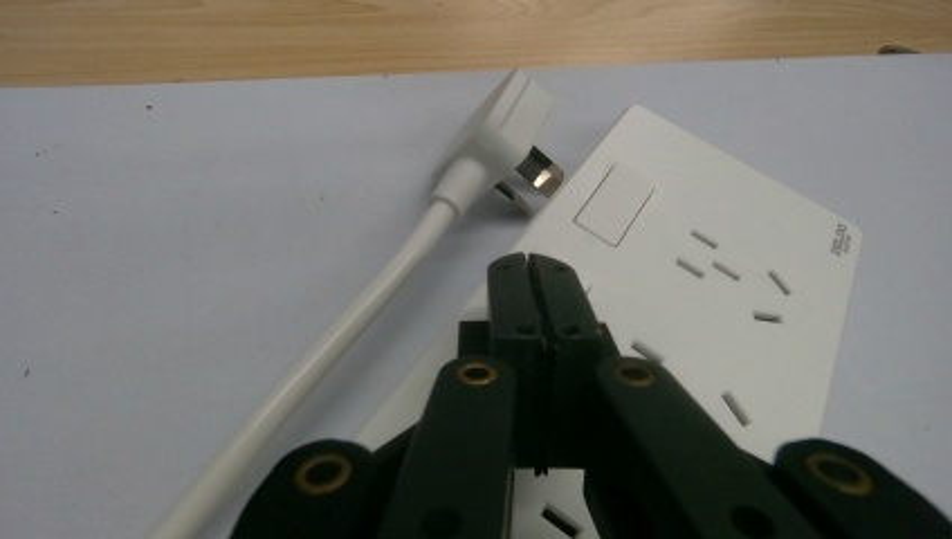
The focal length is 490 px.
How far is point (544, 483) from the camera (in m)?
0.092
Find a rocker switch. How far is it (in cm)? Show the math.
Location: (614, 203)
Edge pixels: (595, 189), (636, 217)
Apparent size = sqrt((636 - 595)**2 + (217 - 189)**2) = 50 px
Real size ~ 1.4 cm
Depth = focal length * real size / apparent size = 490 * 1.4 / 50 = 13.7 cm
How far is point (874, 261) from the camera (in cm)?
18.2
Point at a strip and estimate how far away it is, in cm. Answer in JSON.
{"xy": [719, 293], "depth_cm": 13.0}
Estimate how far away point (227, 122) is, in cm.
16.6
